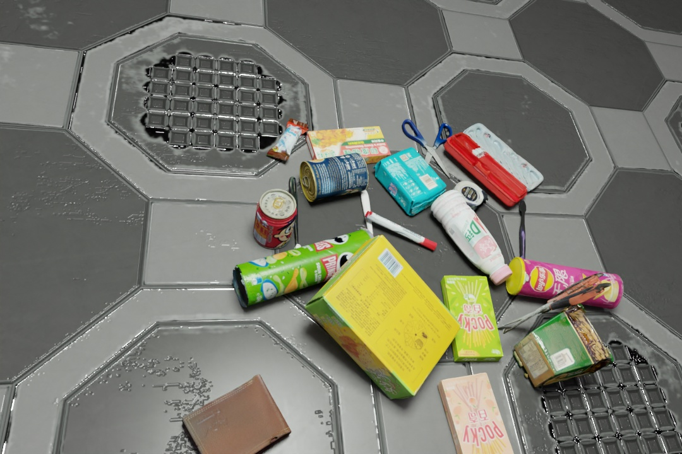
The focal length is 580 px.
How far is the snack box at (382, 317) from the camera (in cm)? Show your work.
Edge pixels: (339, 270), (432, 370)
Real size parallel to the image plane ≈ 21.5 cm
Size in pixels = sqrt((432 - 339)^2 + (370 - 270)^2) = 137 px
Distance = focal length * real size / size in pixels = 580 * 21.5 / 137 = 91.0 cm
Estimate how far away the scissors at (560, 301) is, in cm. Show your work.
Edge pixels: (503, 331), (607, 280)
Real size parallel to the image plane ≈ 20.1 cm
Size in pixels = sqrt((607 - 503)^2 + (331 - 280)^2) = 116 px
Distance = focal length * real size / size in pixels = 580 * 20.1 / 116 = 100.5 cm
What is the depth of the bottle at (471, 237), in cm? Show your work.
Edge pixels: (440, 195), (506, 280)
Real size parallel to the image plane ≈ 20.3 cm
Size in pixels = sqrt((506 - 440)^2 + (280 - 195)^2) = 108 px
Distance = focal length * real size / size in pixels = 580 * 20.3 / 108 = 109.0 cm
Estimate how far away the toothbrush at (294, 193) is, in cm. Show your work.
Edge pixels: (291, 176), (298, 244)
Real size parallel to the image plane ≈ 12.3 cm
Size in pixels = sqrt((298 - 291)^2 + (244 - 176)^2) = 68 px
Distance = focal length * real size / size in pixels = 580 * 12.3 / 68 = 104.9 cm
